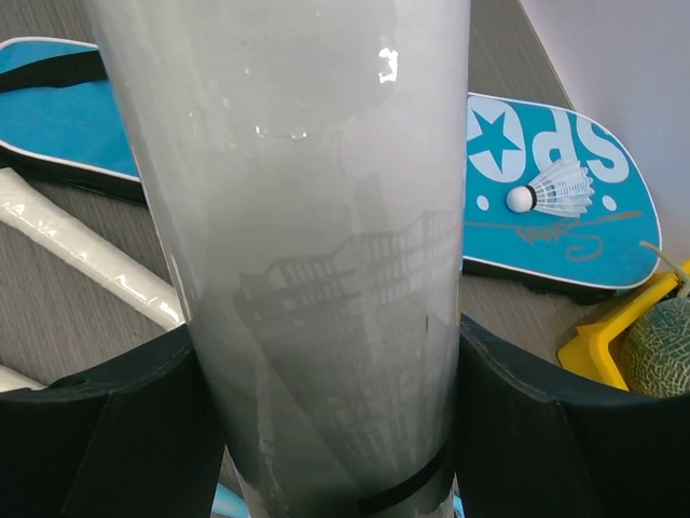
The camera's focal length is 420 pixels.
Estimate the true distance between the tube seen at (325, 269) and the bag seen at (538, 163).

48.5 cm

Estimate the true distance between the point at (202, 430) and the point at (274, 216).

6.5 cm

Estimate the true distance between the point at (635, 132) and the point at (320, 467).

63.3 cm

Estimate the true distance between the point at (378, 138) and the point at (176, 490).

8.1 cm

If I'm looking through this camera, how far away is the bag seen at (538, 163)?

48.4 cm

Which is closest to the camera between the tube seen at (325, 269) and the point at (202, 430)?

the tube seen at (325, 269)

